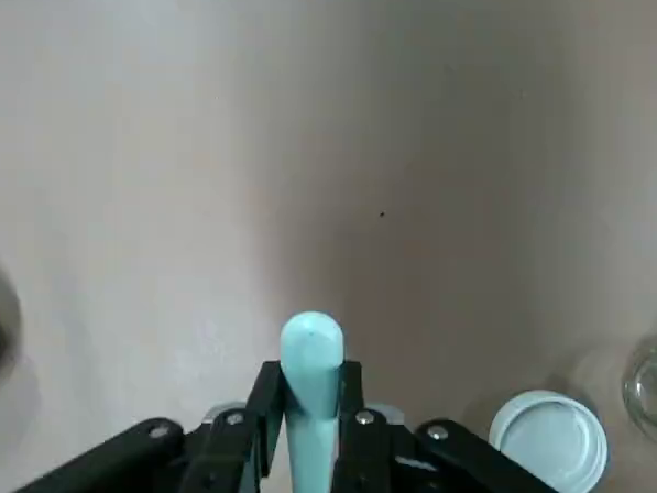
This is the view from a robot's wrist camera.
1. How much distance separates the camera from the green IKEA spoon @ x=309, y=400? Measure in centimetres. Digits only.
14.7
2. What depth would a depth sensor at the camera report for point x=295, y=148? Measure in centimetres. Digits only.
31.8
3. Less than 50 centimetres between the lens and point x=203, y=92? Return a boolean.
true
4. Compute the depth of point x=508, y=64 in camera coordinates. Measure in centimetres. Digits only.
31.7
